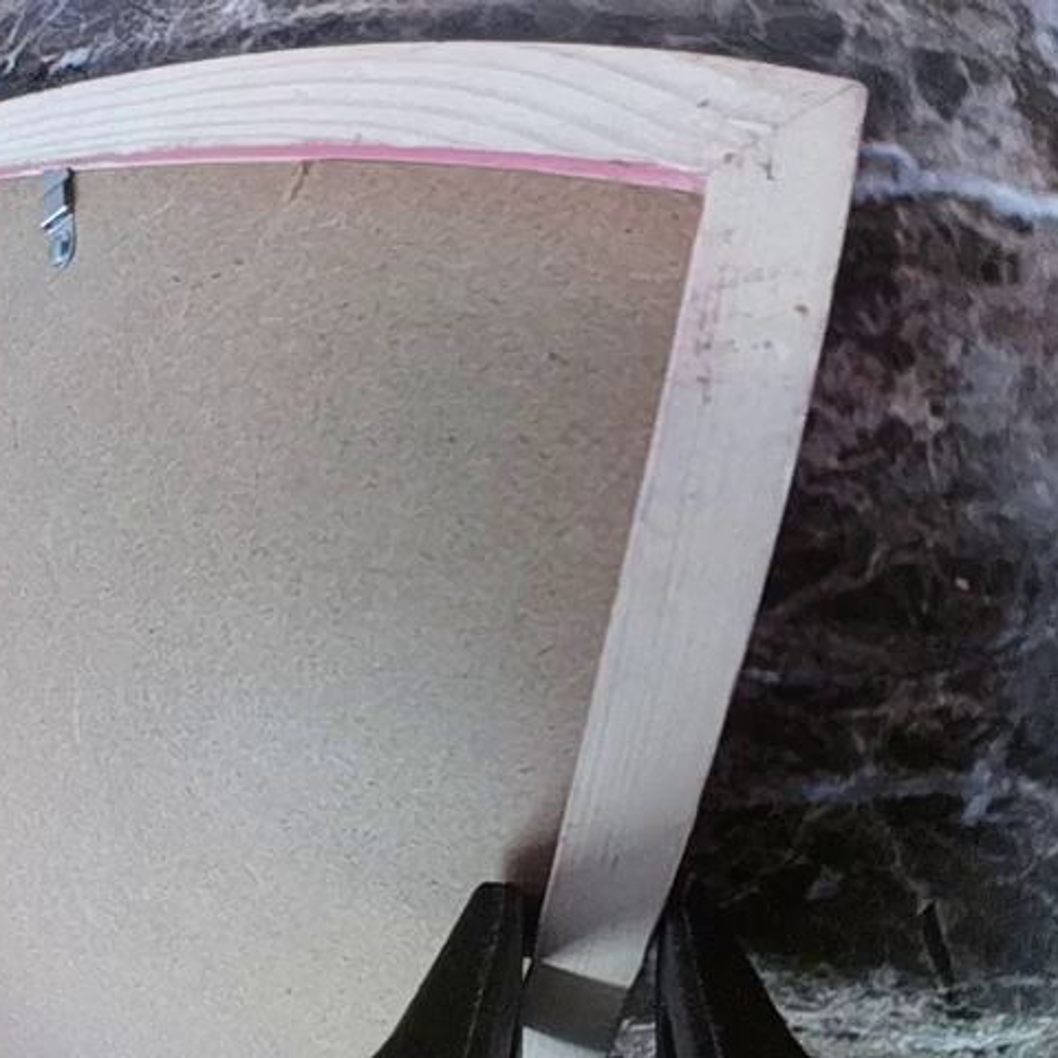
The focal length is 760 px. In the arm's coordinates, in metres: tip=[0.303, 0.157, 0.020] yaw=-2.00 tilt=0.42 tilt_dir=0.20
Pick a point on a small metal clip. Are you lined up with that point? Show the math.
Small metal clip: pixel (58, 208)
Going straight down, the gripper lands at: (597, 900)
Offset right in the image ≈ -0.104 m
Offset up in the image ≈ 0.111 m
Image right, in the arm's axes = (cos(yaw), sin(yaw)) = (cos(-2.00), sin(-2.00)) = (-0.416, -0.909)
Image up, in the arm's axes = (-sin(yaw), cos(yaw)) = (0.909, -0.416)
Move = offset right × image right + offset up × image up = -0.104 × (-0.416, -0.909) + 0.111 × (0.909, -0.416) = (0.144, 0.048) m
Goal = tip + move = (0.303, 0.157) + (0.144, 0.048) = (0.447, 0.205) m
Distance to move = √(0.144² + 0.048²) = 0.152 m
Lined up (within 0.02 m)? 0.152 ≥ 0.02, so no
